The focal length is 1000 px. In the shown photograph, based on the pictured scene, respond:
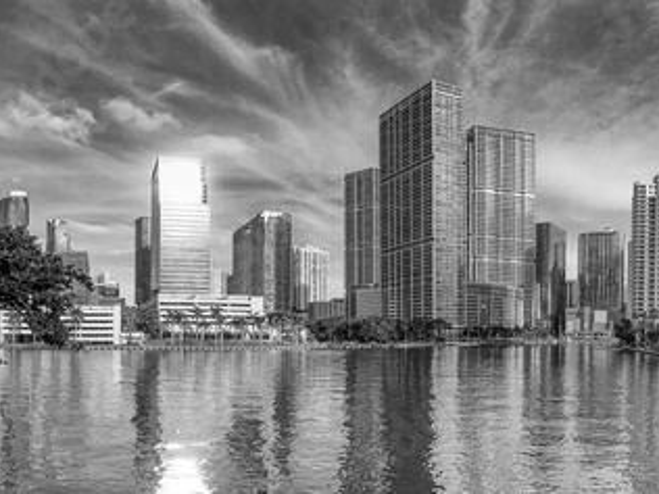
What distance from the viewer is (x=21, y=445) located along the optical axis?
56548 millimetres

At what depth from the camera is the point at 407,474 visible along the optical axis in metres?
48.3

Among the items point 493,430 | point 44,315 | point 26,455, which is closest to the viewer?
point 44,315

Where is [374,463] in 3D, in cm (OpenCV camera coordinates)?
(228, 1109, 5130)

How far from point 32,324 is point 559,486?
82.8 ft

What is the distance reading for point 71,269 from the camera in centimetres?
3044

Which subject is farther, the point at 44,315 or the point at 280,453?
the point at 280,453

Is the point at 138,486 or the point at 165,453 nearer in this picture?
the point at 138,486

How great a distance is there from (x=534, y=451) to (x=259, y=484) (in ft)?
59.4

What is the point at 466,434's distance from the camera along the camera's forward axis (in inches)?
2529

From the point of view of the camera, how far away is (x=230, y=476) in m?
47.1

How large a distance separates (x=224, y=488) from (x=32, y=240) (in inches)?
700

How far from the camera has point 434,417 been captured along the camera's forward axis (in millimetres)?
74817

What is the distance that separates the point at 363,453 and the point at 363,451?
2.98ft

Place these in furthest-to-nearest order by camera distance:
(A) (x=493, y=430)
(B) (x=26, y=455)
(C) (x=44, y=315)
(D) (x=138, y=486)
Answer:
(A) (x=493, y=430)
(B) (x=26, y=455)
(D) (x=138, y=486)
(C) (x=44, y=315)

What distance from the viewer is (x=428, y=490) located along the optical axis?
44156 millimetres

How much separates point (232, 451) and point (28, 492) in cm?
1546

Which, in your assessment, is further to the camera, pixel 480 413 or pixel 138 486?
pixel 480 413

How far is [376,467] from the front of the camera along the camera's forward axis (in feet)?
164

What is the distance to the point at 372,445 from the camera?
58.7 m

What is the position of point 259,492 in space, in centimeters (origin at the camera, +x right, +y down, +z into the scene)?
(-301, 1056, 4309)

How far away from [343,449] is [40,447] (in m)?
16.9

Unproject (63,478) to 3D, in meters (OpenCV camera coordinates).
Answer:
(-12.07, 10.48, 45.57)
